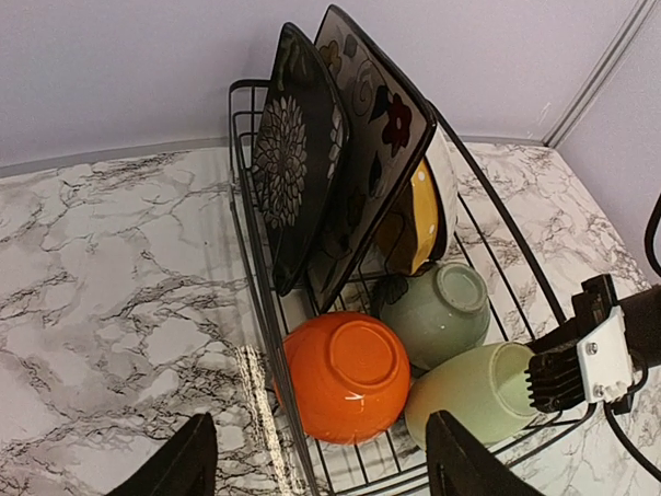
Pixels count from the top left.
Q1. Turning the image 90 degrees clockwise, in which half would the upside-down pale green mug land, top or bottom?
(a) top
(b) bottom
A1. (b) bottom

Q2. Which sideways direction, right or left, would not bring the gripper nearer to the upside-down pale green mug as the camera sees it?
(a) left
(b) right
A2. (a) left

